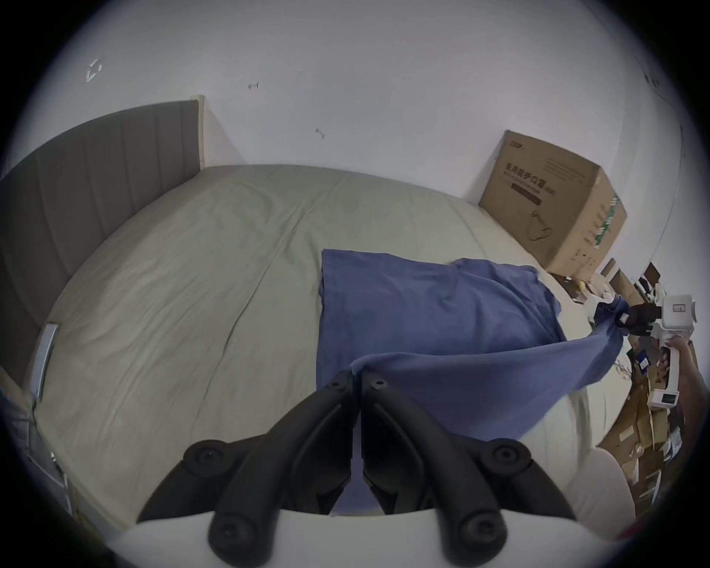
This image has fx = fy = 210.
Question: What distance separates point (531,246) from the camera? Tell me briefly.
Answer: From the viewpoint of this photo, point (531,246) is 0.678 m away.

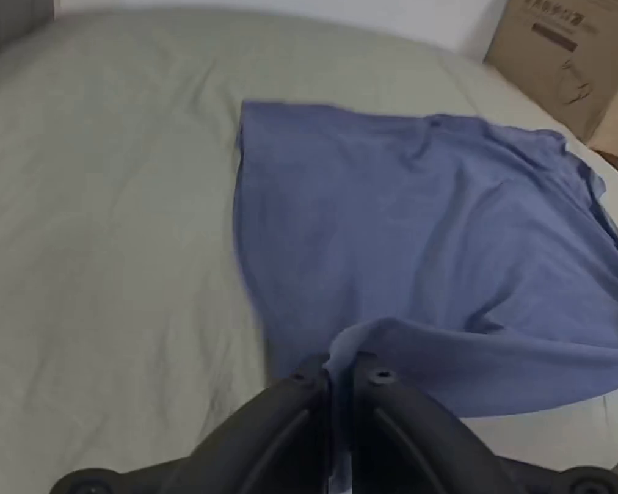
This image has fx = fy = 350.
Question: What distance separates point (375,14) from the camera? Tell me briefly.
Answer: From the viewpoint of this photo, point (375,14) is 0.929 m away.

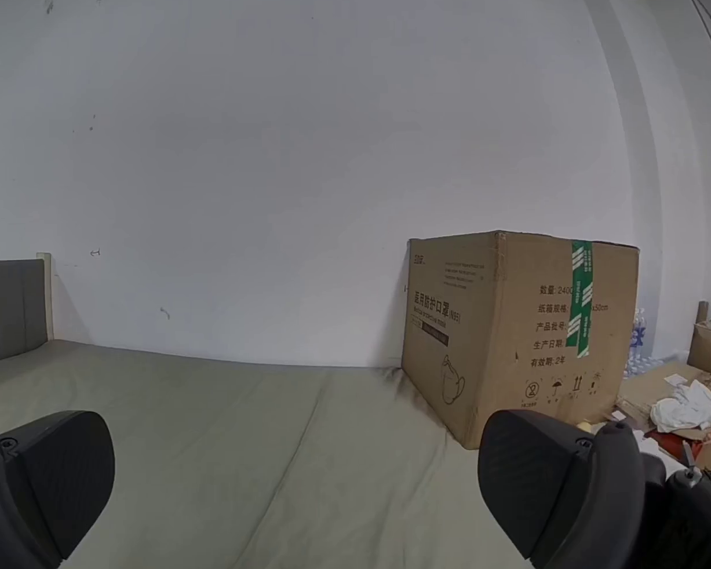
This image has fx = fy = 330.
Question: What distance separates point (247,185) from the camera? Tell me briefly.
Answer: From the viewpoint of this photo, point (247,185) is 1.121 m away.

